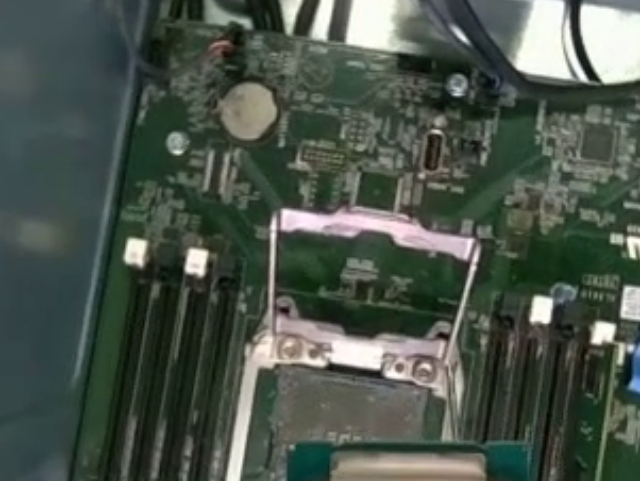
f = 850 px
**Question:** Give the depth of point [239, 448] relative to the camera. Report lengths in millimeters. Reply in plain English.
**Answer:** Along the camera's viewing axis, point [239, 448] is 291 mm out.

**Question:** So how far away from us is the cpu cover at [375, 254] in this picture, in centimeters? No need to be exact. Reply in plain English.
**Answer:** The depth of the cpu cover at [375, 254] is 29 cm.

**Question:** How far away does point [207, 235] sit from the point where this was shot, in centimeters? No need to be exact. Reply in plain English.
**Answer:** Point [207, 235] has a depth from the camera of 30 cm.

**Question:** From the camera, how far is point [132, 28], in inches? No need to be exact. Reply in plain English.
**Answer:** Point [132, 28] appears at a camera distance of 11 in.

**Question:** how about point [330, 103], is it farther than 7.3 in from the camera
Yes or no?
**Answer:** Yes.

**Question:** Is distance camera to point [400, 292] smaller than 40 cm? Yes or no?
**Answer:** Yes.

